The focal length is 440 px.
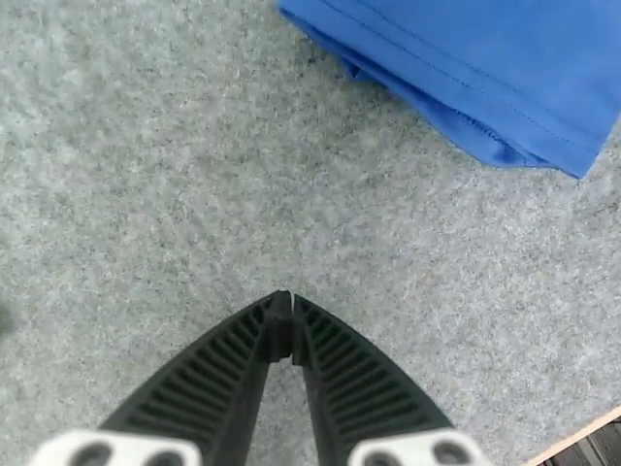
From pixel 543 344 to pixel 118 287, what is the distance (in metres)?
0.215

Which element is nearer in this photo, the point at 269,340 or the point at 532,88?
the point at 269,340

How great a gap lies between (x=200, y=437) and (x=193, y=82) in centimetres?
16.4

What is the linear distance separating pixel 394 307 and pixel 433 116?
3.70 inches

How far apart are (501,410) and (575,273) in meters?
0.081

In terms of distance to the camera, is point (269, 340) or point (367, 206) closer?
point (269, 340)

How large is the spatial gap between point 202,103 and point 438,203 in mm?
121

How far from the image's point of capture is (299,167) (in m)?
0.208

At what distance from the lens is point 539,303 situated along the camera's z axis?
0.736 feet

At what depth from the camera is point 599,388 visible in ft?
0.762

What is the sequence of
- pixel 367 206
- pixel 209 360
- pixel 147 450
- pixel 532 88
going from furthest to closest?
pixel 367 206, pixel 532 88, pixel 209 360, pixel 147 450

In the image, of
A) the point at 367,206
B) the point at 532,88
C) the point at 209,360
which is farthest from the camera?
the point at 367,206

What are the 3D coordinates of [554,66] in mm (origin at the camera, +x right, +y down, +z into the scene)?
(97, -69, 181)

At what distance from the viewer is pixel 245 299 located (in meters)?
0.216

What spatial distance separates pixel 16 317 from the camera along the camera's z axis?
21.0 centimetres

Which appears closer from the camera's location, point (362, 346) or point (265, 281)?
point (362, 346)

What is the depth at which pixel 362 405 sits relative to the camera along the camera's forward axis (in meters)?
0.088

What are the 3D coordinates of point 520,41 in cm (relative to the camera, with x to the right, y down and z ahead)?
(8.2, -7.9, 18.0)

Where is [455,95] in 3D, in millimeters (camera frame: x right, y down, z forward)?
(56, -57, 182)

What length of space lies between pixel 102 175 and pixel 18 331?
0.284 feet

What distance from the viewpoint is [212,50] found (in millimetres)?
199

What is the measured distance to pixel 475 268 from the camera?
22.0cm

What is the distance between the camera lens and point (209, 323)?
0.216 metres
